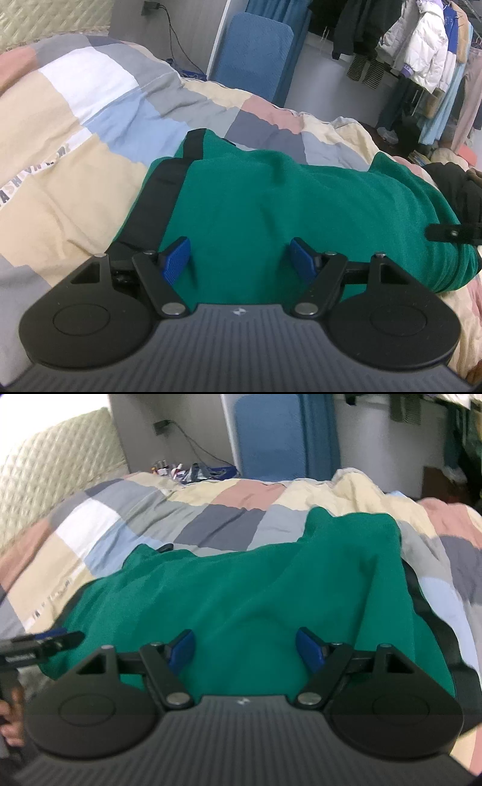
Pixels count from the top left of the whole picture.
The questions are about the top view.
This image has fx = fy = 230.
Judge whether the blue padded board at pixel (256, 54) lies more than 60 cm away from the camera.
Yep

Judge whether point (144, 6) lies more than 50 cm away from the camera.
Yep

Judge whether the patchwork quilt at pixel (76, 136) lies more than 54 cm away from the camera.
Nope

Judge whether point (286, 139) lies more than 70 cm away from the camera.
Nope

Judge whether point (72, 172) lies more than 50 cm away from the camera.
Nope

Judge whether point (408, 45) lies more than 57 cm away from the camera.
Yep

